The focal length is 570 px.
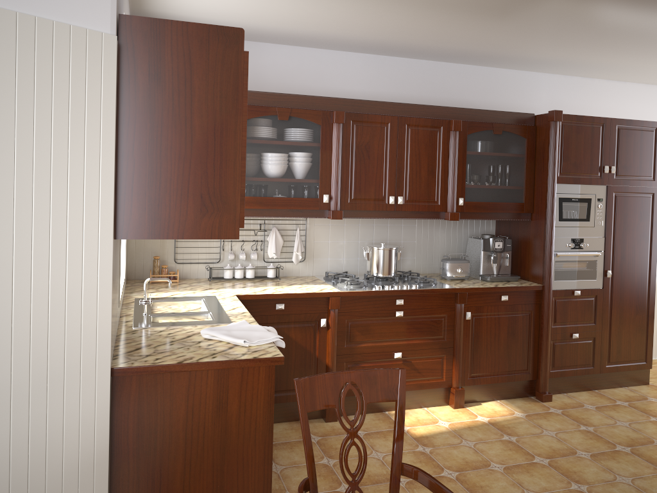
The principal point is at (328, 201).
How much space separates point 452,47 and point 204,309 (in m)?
2.39

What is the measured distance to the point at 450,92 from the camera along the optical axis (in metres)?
4.40

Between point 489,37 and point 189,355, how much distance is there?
2.70 meters

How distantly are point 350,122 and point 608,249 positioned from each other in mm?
2180

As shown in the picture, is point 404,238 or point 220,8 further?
point 404,238

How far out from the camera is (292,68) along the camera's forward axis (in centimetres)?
401

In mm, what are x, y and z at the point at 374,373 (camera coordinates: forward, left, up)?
(1634, -132, -496)

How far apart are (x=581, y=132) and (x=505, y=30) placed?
1.11 meters

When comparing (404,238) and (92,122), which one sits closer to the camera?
(92,122)

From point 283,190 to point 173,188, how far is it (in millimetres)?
1540

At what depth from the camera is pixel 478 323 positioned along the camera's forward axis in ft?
12.7

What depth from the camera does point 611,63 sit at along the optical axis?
4238 millimetres

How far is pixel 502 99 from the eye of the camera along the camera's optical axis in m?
4.54

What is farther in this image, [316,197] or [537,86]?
[537,86]

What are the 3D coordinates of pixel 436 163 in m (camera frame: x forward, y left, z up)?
(3.86, -0.74, 0.26)

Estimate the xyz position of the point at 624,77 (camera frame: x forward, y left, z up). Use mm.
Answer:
(4733, -2471, 1032)

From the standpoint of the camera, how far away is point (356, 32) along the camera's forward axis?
360cm

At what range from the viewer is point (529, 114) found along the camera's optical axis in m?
4.10

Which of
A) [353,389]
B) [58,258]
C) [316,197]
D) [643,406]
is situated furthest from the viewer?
[643,406]

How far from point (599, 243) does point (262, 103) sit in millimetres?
2659

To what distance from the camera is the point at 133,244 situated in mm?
3713

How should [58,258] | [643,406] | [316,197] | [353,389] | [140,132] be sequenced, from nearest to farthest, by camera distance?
[353,389], [58,258], [140,132], [316,197], [643,406]

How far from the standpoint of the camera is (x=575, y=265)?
4.12 meters
